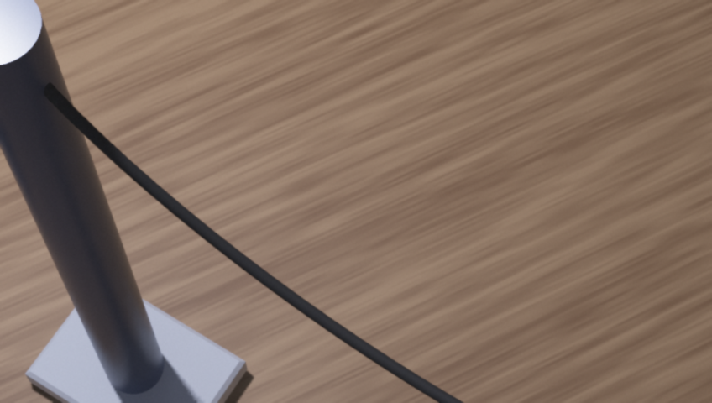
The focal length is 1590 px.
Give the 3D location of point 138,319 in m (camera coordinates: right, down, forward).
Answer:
(-0.091, 0.050, 0.671)

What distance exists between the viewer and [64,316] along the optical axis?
0.769 metres

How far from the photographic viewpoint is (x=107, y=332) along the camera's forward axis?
0.663 m

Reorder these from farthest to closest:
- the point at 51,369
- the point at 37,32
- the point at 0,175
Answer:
1. the point at 0,175
2. the point at 51,369
3. the point at 37,32

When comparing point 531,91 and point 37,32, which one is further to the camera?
point 531,91

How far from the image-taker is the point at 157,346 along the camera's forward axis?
720 millimetres

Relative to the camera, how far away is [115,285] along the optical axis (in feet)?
2.057

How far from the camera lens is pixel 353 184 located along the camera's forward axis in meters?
0.798

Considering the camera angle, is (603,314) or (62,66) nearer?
(603,314)

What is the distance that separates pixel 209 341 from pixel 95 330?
0.311 ft

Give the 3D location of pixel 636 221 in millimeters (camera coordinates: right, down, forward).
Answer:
(139, 10, 788)

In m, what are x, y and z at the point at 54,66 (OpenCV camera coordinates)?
(-0.092, -0.041, 0.487)

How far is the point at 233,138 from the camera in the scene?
0.809 m

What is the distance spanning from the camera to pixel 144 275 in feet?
2.552

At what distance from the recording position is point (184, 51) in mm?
832

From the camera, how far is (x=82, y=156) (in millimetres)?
537

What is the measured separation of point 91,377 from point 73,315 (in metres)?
0.033

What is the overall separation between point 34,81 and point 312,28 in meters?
0.370

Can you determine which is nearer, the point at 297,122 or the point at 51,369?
the point at 51,369

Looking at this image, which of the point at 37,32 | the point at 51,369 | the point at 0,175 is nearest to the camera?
the point at 37,32

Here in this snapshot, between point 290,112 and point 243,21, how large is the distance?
0.198 feet

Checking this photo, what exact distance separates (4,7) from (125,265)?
0.178m

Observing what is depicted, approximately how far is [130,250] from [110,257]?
0.587 ft
